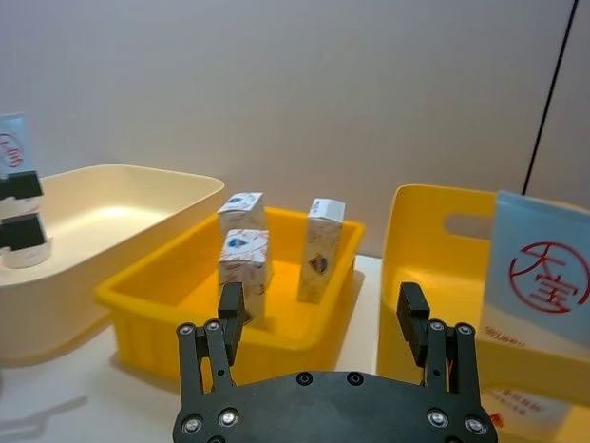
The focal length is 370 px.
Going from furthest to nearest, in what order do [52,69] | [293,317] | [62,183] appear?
[52,69], [62,183], [293,317]

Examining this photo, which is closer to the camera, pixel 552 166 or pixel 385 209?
pixel 552 166

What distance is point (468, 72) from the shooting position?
1.353 ft

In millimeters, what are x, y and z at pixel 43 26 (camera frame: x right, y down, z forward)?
(-395, -307, 584)

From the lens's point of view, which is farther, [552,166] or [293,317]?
[552,166]

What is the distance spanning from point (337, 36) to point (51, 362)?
44.6cm

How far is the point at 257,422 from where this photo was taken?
10.8 cm

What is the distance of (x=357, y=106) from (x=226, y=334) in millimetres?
384

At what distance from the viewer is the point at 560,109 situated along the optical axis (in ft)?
1.297

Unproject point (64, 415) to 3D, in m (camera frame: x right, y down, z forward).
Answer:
(-0.165, 0.139, 0.267)

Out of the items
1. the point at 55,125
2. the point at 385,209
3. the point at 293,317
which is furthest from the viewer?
the point at 55,125

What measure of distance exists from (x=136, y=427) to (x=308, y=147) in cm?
36.9

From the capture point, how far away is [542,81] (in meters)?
0.392

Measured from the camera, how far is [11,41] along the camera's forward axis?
0.616 metres

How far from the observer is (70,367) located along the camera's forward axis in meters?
0.308

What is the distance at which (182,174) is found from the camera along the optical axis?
583 mm

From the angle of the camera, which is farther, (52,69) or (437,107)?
(52,69)

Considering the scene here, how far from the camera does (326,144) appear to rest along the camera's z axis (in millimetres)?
496

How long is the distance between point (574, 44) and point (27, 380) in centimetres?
58.7

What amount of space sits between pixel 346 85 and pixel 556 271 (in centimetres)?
34.3

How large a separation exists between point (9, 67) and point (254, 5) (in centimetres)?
46.9

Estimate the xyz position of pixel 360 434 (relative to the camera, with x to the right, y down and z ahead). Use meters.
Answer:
(0.018, 0.060, 0.103)

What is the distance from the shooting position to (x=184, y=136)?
568 millimetres
